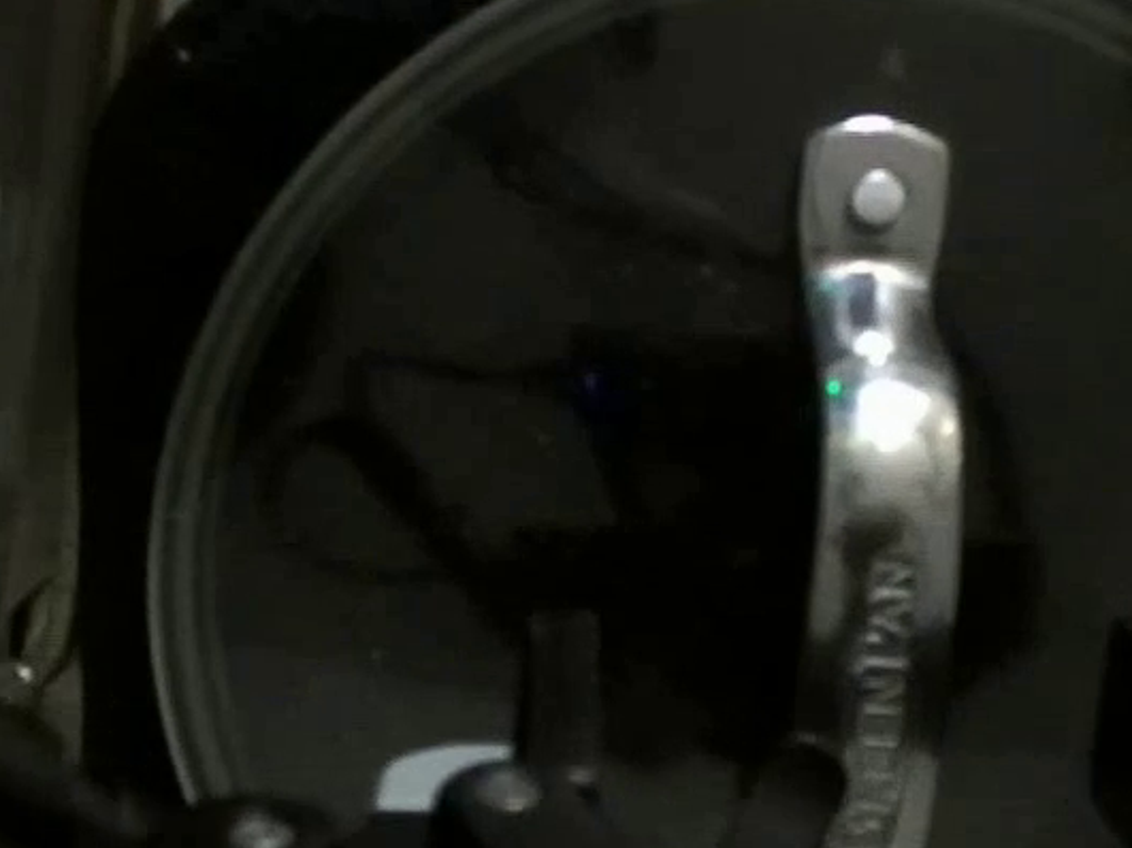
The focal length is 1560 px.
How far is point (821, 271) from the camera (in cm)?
19.3
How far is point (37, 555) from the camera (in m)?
0.229
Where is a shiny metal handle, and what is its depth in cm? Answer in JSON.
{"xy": [872, 625], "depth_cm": 16.8}
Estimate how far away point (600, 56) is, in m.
0.196
